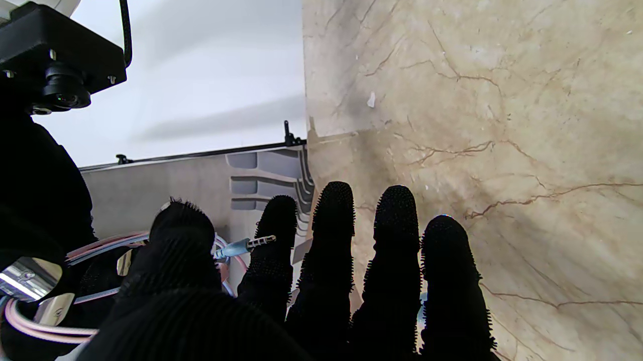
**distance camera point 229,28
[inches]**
Roughly 48.9 inches.

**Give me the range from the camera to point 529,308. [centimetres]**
Roughly 17.8 centimetres.

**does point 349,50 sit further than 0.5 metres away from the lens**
No.

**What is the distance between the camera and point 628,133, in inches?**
Roughly 4.6 inches.

